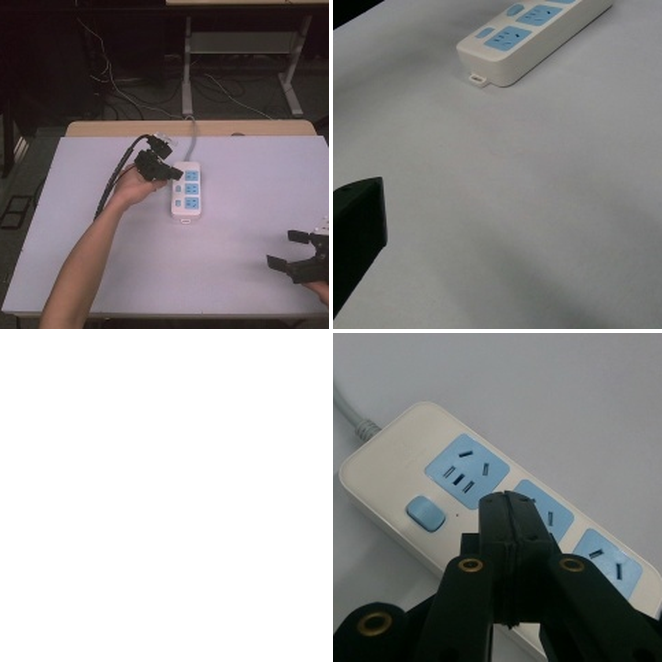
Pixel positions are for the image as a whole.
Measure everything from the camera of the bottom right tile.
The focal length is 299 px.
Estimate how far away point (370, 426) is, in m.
0.169
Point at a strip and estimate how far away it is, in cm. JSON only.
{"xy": [411, 462], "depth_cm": 15.4}
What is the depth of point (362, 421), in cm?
17.0
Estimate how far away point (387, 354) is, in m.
0.218
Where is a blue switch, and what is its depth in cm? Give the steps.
Pixel: (426, 514)
Edges: (411, 500), (440, 525)
Size in the image = √((440 - 411)² + (525 - 500)²) = 38 px
Real size ≈ 1.9 cm
Distance = focal length · real size / size in the image = 299 · 1.9 / 38 = 15.0 cm
